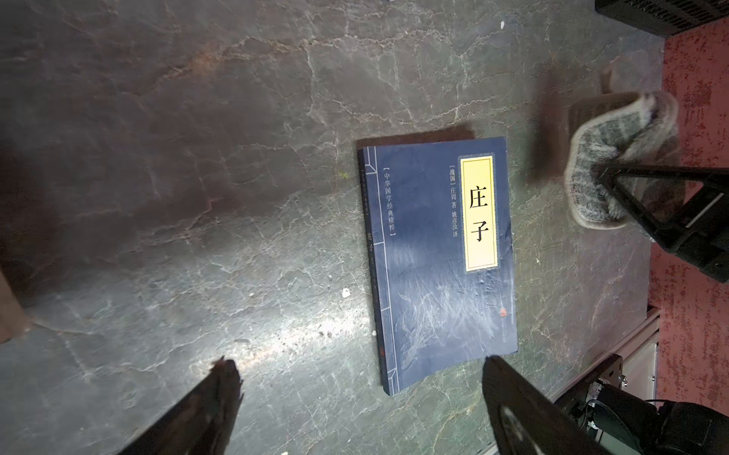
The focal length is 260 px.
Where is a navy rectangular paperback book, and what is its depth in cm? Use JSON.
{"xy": [434, 188], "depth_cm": 21.0}
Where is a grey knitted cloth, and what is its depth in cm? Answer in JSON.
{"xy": [624, 127], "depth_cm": 22.1}
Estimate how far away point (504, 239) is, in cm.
23.0
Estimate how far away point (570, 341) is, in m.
0.371
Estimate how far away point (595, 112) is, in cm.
24.4
